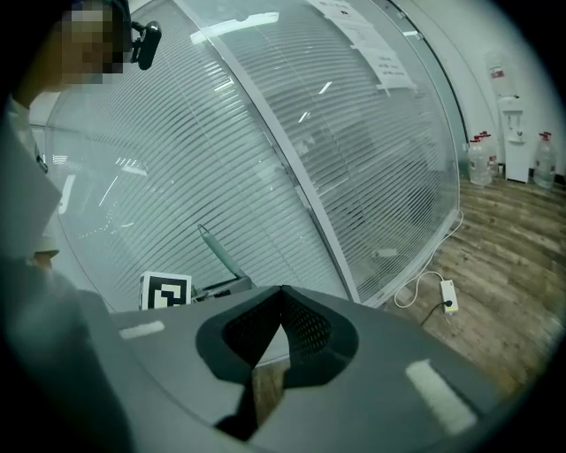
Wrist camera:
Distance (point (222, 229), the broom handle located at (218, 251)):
170 millimeters
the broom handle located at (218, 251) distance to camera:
248 millimeters
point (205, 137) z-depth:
322 millimeters
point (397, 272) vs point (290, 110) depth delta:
308 millimeters
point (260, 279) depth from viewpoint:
474 millimeters
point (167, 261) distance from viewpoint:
389 millimeters
